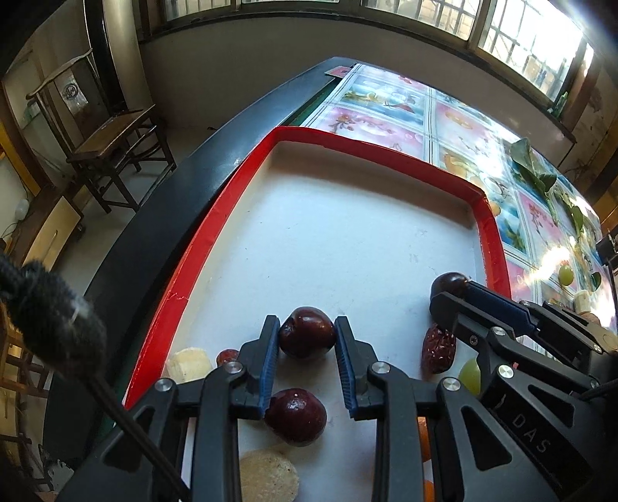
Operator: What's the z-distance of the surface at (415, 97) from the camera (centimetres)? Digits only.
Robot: 29.9
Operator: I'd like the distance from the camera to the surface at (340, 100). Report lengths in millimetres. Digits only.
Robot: 273
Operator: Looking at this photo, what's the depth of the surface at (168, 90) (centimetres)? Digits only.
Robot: 110.7
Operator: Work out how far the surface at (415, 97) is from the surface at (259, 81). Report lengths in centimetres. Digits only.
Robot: 113.1
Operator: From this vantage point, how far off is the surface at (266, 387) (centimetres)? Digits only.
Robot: 7.4
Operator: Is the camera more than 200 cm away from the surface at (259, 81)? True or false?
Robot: False.
